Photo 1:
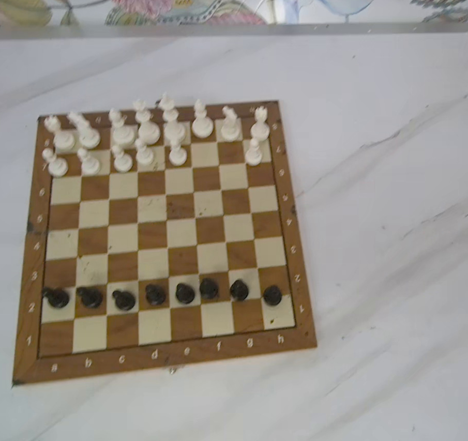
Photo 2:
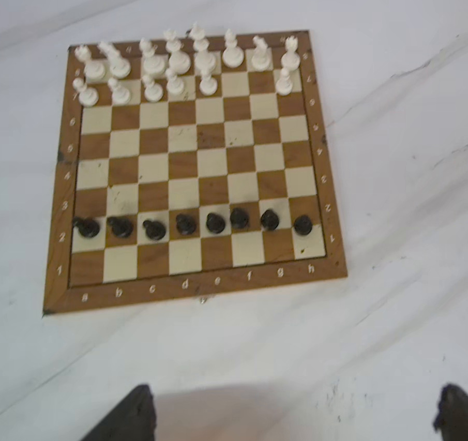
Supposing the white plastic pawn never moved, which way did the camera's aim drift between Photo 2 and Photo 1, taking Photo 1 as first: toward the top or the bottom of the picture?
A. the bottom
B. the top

A

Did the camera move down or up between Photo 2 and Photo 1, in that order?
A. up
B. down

A

